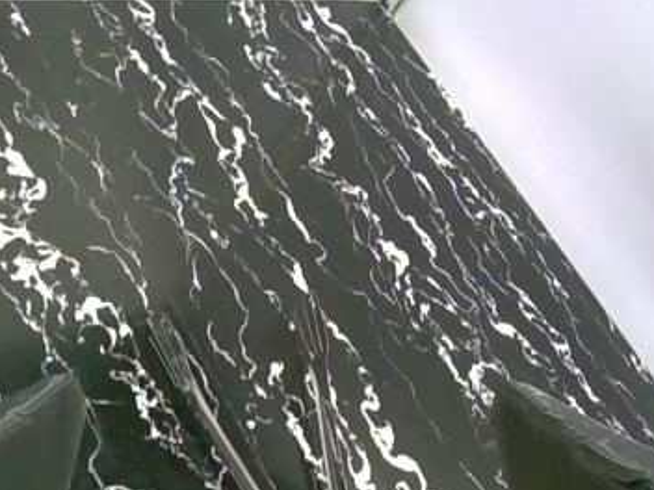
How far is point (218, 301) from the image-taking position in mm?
588

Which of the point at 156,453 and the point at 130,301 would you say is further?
the point at 130,301

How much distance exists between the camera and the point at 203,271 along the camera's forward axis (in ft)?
1.96

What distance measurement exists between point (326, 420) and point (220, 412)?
9.2 centimetres

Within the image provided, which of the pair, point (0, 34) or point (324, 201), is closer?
point (0, 34)

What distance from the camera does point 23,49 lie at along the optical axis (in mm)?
636

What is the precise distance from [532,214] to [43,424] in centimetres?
83.4

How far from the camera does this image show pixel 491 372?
0.70 metres

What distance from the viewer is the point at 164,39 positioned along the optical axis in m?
0.74

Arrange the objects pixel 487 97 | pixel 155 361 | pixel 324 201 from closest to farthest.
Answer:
pixel 155 361 < pixel 324 201 < pixel 487 97

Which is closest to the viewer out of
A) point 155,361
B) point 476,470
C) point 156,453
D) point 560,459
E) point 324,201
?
point 560,459

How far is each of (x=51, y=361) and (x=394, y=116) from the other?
0.52m

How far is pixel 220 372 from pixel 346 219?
235mm

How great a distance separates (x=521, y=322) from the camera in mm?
771

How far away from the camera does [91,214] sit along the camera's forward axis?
1.882 ft

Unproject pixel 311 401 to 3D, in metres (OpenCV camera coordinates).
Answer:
(-0.013, 0.127, 0.577)

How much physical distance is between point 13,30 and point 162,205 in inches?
8.24

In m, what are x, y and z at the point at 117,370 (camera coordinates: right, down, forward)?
(-0.150, 0.090, 0.509)

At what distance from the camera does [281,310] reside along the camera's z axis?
0.62 meters

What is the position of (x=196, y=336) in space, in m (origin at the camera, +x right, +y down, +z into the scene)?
(-0.102, 0.072, 0.557)

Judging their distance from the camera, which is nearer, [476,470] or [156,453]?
[156,453]

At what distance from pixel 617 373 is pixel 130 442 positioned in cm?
55.9

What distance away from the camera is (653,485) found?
0.291 feet
